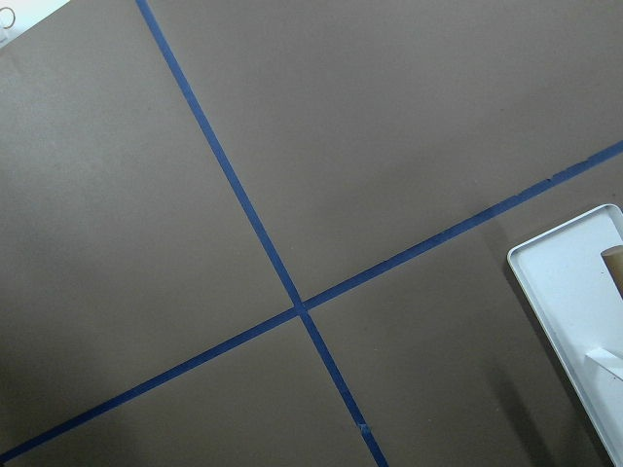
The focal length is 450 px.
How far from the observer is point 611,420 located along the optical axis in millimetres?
419

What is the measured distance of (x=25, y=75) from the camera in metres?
0.492

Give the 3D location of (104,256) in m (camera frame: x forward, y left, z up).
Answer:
(0.487, 0.223, -0.022)

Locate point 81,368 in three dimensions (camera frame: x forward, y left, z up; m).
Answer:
(0.496, 0.253, -0.145)

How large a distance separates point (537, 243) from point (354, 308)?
0.599 ft

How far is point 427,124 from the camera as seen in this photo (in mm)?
433

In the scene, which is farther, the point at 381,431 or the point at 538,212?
the point at 381,431

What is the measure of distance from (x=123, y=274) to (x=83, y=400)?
0.487 ft

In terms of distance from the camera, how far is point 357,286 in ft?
1.475

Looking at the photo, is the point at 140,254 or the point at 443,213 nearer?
the point at 443,213

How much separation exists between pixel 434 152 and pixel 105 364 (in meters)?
0.410

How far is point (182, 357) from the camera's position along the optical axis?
479 mm

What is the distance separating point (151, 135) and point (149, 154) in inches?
0.76

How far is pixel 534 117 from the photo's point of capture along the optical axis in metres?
0.419

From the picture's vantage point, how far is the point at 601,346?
16.46 inches

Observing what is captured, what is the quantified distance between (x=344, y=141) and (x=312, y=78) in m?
0.070

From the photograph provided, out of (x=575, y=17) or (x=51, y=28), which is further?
(x=51, y=28)

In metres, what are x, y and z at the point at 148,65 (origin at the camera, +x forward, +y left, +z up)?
(0.471, 0.170, 0.178)

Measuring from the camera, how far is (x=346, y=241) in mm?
449

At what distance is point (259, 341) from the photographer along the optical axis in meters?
0.466

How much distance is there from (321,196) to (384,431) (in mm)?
243
